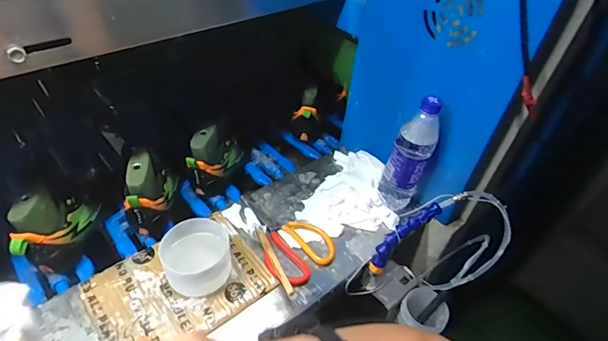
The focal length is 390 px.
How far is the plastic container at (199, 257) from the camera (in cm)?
56.3
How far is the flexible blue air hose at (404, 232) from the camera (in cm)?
61.4
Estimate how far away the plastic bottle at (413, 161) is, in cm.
68.8
